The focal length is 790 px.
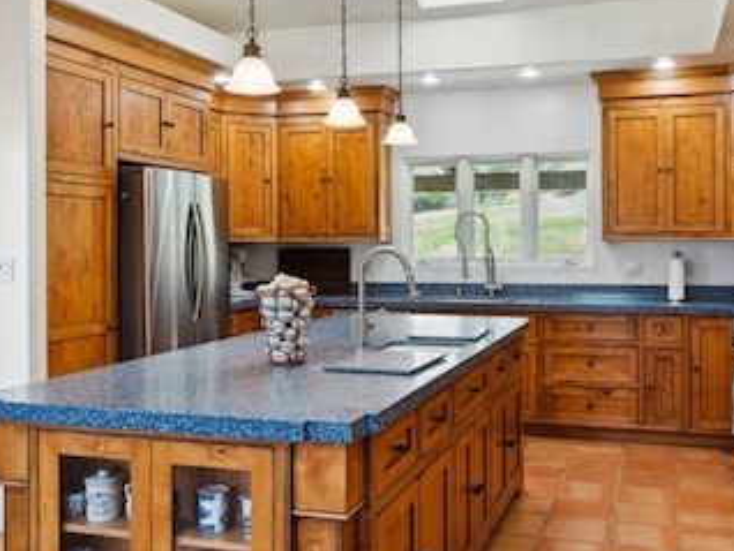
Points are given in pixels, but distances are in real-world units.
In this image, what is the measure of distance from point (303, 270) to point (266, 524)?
4601 mm

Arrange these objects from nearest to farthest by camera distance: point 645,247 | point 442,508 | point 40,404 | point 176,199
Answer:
point 40,404
point 442,508
point 176,199
point 645,247

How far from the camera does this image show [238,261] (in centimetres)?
648

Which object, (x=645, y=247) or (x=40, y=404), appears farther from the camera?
(x=645, y=247)

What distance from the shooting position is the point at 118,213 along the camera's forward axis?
423 cm

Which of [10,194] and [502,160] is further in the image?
[502,160]

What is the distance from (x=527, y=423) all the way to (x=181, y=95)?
3.06 m

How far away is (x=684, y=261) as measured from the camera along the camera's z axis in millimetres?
5444

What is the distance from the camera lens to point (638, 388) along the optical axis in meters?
5.02

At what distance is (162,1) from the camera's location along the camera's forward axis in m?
5.30

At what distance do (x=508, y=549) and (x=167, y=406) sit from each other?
1.97 m

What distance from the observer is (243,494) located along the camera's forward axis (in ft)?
6.52

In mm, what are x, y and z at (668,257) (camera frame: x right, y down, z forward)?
(2163, -136, 5541)

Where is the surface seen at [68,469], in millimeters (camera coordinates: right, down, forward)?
(-755, 489, 2087)

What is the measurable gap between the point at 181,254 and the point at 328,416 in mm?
2782

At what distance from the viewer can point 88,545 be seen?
83.5 inches

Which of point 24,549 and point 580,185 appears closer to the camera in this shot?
point 24,549

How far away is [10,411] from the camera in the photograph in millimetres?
2061

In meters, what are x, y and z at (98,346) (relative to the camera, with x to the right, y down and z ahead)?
(-1.36, 0.36, 4.14)

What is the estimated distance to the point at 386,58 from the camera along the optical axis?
5330mm

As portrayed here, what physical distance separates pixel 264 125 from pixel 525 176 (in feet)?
6.54

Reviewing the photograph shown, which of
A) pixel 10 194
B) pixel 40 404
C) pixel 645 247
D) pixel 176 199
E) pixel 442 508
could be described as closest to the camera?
pixel 40 404

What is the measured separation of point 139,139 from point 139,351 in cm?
118
